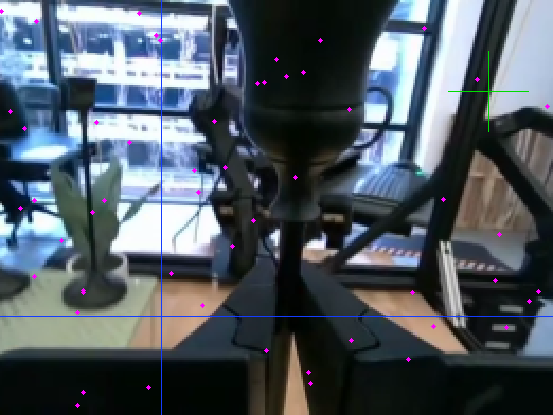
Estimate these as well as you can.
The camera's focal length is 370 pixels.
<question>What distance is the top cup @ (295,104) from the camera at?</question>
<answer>About 8 cm.</answer>
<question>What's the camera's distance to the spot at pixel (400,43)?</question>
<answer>The depth is 325 cm.</answer>
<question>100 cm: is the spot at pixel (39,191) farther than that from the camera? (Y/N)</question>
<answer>Y</answer>
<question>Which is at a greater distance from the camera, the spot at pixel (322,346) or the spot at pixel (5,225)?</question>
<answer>I'd go with the spot at pixel (5,225).</answer>
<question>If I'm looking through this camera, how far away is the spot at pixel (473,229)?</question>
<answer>I'd estimate 354 cm.</answer>
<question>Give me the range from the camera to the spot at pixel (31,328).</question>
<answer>I'd estimate 34 cm.</answer>
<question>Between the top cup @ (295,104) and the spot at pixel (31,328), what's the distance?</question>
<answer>They're about 38 cm apart.</answer>
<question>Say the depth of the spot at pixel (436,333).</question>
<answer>The camera is 63 cm from the spot at pixel (436,333).</answer>
